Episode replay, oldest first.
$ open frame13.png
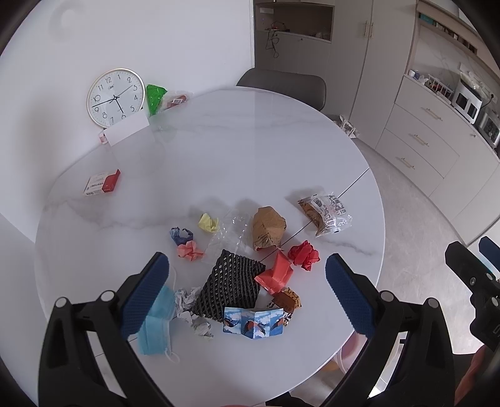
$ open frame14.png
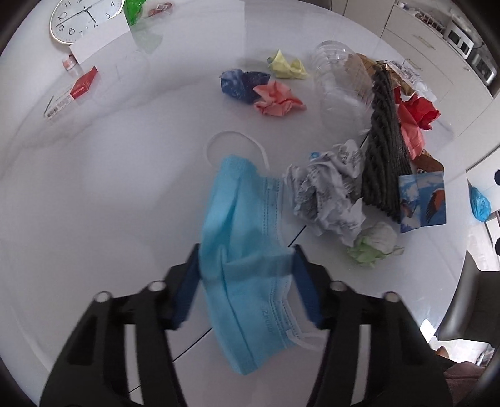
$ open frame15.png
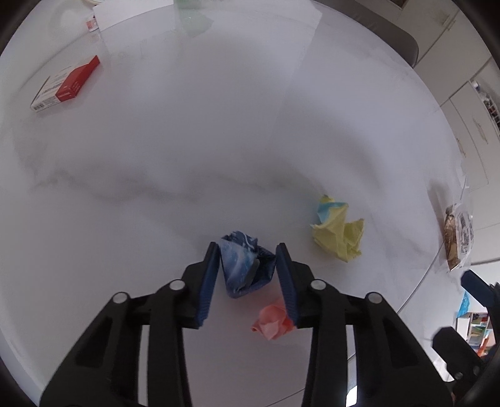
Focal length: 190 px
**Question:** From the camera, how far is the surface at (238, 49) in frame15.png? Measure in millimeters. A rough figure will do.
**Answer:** 185

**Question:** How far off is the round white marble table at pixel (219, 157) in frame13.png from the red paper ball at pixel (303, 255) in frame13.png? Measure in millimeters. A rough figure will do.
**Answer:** 364

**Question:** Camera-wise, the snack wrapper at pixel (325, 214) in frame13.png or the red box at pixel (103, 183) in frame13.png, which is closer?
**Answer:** snack wrapper

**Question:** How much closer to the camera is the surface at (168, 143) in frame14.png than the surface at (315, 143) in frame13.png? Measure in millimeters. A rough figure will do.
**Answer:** 407

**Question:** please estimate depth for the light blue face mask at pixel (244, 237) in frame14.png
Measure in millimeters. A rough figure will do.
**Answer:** 114

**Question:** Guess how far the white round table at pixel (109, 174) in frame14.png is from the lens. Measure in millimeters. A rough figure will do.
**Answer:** 157

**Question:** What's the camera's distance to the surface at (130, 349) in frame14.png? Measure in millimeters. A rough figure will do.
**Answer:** 106

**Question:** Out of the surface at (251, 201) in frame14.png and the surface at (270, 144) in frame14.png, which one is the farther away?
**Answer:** surface at (270, 144) in frame14.png

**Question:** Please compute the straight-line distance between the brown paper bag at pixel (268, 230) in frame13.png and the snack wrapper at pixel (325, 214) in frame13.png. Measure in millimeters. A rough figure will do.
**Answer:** 129

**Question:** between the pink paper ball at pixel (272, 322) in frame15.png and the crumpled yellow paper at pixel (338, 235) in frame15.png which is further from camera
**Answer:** crumpled yellow paper

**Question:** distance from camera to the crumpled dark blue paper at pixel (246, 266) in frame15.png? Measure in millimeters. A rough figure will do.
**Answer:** 106

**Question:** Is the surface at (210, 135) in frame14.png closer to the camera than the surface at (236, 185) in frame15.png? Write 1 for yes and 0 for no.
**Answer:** 0

